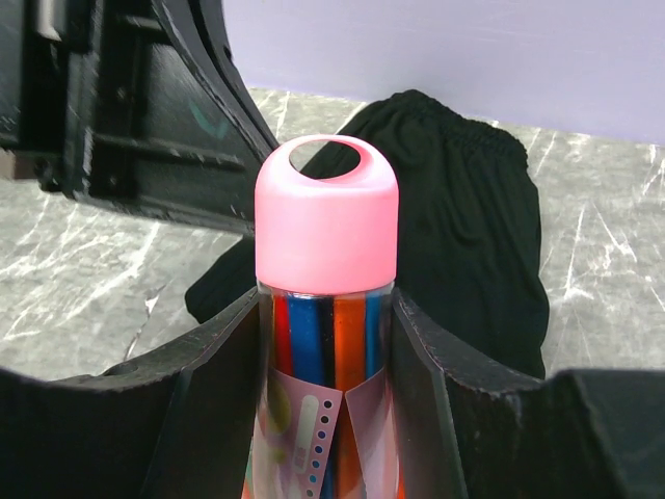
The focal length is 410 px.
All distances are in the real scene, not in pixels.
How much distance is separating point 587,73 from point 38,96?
1.439 ft

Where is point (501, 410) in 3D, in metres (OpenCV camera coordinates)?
(0.018, 0.018, 0.044)

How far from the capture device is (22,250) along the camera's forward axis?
38.4 cm

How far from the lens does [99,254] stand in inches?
14.93

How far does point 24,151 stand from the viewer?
13.0 centimetres

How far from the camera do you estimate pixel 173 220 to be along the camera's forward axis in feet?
0.475

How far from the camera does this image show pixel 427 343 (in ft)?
0.300

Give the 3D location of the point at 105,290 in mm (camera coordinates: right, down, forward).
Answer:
(-208, 38, 359)

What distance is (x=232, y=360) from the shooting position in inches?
3.88

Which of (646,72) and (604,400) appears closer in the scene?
(604,400)

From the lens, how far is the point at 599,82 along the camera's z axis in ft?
1.289

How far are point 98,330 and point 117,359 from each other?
0.113 feet

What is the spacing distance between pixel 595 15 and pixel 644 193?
17.3 cm

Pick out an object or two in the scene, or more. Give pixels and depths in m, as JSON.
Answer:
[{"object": "pink cap", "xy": [324, 213], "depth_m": 0.104}]

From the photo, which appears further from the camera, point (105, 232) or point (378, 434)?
point (105, 232)

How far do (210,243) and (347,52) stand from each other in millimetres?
248

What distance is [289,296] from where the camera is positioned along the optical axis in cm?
11.0

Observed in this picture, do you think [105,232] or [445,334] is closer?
[445,334]
